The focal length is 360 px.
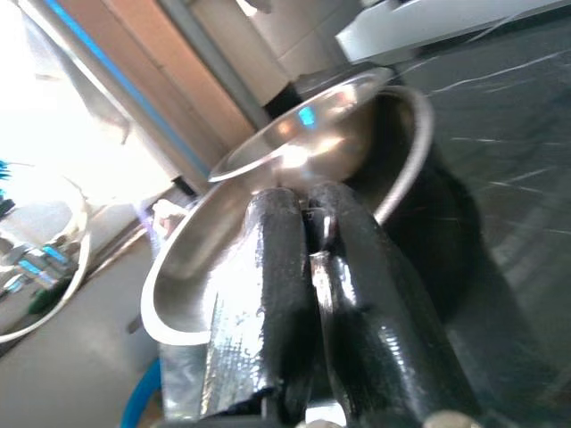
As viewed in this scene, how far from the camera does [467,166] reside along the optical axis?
173 millimetres

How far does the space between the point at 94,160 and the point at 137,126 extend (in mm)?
220

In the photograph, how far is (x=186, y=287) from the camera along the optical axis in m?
0.228

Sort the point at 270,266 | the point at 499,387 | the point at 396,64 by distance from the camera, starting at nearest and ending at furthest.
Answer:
the point at 270,266
the point at 499,387
the point at 396,64

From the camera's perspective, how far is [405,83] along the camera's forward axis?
12.51 inches

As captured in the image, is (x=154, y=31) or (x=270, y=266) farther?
(x=154, y=31)

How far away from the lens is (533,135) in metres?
0.163

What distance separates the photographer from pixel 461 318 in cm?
11.6

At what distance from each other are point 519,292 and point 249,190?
19.1 cm

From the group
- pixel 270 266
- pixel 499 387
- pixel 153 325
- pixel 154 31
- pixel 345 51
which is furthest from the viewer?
pixel 345 51

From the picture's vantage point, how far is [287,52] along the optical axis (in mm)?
581

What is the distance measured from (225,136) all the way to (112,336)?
0.378 m

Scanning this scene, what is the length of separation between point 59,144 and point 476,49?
1.652 ft

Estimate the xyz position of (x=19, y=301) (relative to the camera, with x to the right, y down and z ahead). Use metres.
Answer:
(-0.382, 0.137, 0.511)

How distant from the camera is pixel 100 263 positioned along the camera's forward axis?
0.507 meters

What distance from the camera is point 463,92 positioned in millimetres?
234

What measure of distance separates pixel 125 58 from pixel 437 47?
0.282m

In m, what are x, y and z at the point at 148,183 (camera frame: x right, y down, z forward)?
(-0.196, -0.035, 0.516)

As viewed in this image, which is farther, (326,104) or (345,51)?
(345,51)

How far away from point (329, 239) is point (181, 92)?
0.286 m

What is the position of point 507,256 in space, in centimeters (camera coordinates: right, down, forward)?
(7.8, 1.7, 12.4)

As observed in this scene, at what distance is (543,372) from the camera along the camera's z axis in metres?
0.092

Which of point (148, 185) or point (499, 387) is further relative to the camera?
point (148, 185)
